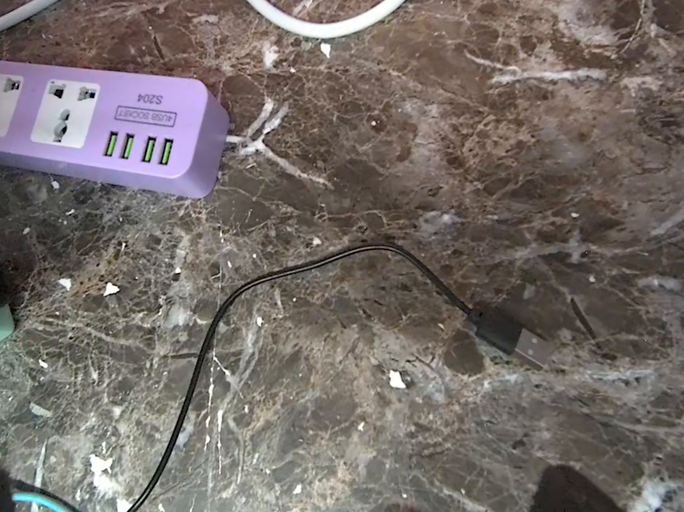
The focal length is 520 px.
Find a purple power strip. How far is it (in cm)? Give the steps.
Pixel: (127, 129)
Endpoints: (76, 176), (94, 70)
Apparent size = √((94 - 76)² + (176 - 70)²) = 108 px
True size ≈ 5.3 cm
Depth = focal length · true size / apparent size = 520 · 5.3 / 108 = 25.5 cm
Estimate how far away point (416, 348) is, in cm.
23.1
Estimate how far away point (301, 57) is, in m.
0.281
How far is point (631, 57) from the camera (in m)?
0.238
